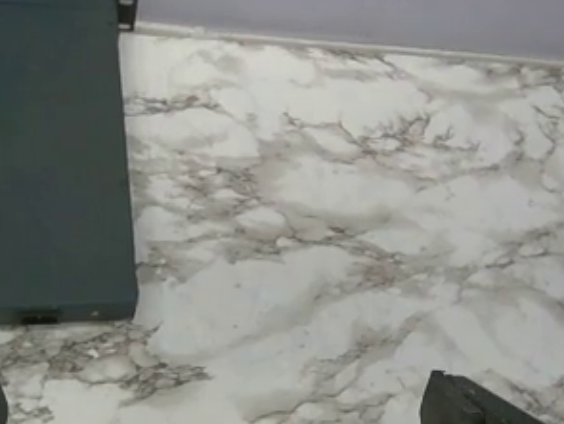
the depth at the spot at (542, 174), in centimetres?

Its depth is about 76.7 cm.

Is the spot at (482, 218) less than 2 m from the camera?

Yes.

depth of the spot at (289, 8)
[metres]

The spot at (289, 8) sits about 0.729 m away.

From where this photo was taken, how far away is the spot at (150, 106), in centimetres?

The spot at (150, 106) sits about 67.4 cm away.

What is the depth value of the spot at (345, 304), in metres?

Maybe 0.636 m.

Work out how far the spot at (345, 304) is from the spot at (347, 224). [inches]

Straight line: 3.0 in.

